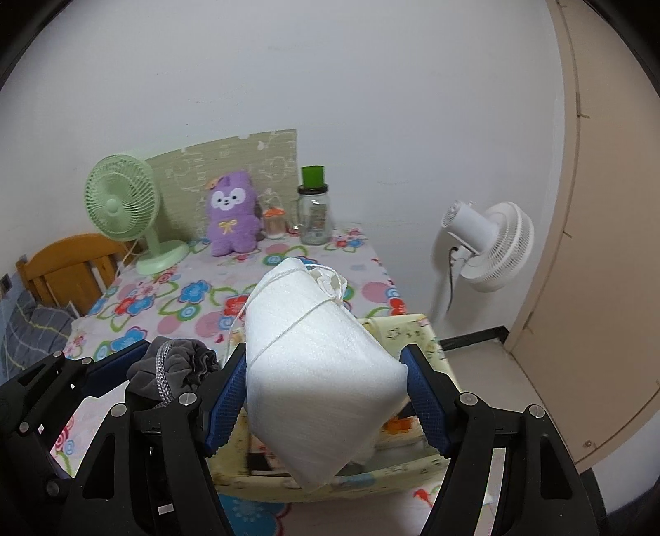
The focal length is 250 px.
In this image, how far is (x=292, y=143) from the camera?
59.7 centimetres

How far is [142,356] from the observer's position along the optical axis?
0.115m

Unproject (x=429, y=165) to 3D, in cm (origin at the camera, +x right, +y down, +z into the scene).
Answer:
(30.4, -35.1, 66.2)

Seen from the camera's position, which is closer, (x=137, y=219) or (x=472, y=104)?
(x=137, y=219)

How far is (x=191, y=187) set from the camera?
2.020 feet

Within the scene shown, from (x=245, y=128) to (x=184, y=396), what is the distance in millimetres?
678

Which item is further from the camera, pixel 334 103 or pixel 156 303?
pixel 334 103

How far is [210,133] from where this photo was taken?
54.4 centimetres

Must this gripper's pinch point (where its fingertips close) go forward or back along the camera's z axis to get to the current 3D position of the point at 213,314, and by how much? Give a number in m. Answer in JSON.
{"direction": "forward", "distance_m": 0.280}

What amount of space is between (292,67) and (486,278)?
2.470 feet

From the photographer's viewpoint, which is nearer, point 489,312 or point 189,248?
point 189,248

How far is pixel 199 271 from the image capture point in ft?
1.762

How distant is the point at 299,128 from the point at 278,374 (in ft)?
2.150

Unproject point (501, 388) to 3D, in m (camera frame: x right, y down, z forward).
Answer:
(0.847, 0.514, 0.949)

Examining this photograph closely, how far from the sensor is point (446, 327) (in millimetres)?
1062

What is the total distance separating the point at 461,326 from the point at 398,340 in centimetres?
100.7

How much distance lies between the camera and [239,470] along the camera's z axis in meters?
0.157

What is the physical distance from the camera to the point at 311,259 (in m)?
0.552

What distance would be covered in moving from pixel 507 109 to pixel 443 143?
1.070 ft

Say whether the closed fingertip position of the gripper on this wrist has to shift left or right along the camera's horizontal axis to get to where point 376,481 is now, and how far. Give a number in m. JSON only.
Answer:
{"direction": "right", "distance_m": 0.029}

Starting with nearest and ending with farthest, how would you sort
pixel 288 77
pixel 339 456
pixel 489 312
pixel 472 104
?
1. pixel 339 456
2. pixel 288 77
3. pixel 472 104
4. pixel 489 312

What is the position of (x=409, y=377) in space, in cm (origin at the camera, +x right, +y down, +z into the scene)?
(3.4, 4.0, 9.8)

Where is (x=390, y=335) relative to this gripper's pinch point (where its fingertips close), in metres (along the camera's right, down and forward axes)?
(0.063, 0.017, 0.121)

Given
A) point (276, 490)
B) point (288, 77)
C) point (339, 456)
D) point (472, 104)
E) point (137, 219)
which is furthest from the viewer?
point (472, 104)

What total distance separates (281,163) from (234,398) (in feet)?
2.150

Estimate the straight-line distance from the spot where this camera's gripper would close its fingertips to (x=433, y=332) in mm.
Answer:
137

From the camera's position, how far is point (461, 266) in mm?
682
